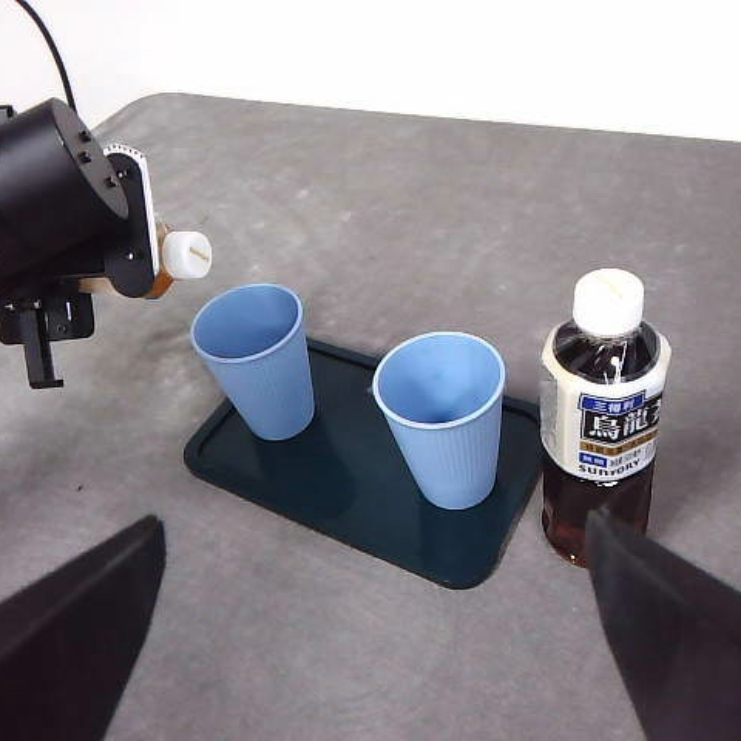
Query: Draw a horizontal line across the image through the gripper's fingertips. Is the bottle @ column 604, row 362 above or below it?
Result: above
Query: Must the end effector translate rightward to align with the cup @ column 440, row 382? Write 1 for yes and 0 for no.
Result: 1
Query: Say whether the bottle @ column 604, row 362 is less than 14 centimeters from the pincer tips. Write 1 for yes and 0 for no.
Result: 0
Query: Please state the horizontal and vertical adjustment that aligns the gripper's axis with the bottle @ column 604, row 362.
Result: 10.9 centimeters right / 4.6 centimeters down
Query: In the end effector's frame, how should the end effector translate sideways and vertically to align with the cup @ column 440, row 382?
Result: 4.6 centimeters right / 11.2 centimeters down
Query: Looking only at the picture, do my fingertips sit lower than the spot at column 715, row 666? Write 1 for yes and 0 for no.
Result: 0
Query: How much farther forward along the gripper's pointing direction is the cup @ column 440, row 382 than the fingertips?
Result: 34.3 centimeters
